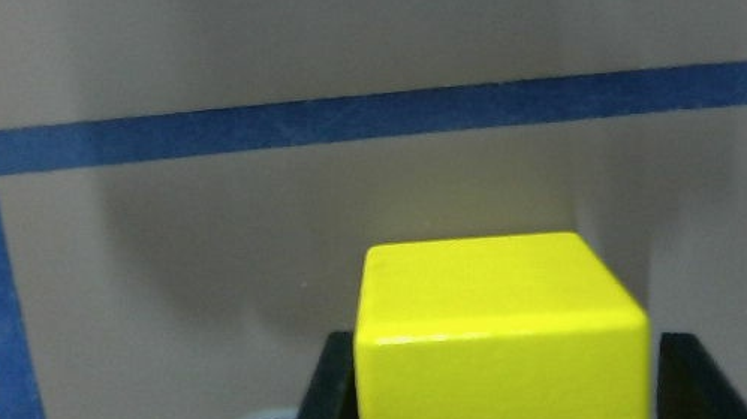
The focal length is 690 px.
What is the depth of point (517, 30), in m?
0.154
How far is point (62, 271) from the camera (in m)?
0.155
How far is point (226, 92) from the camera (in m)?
0.151
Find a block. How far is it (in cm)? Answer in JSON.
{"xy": [503, 353], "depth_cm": 11.4}
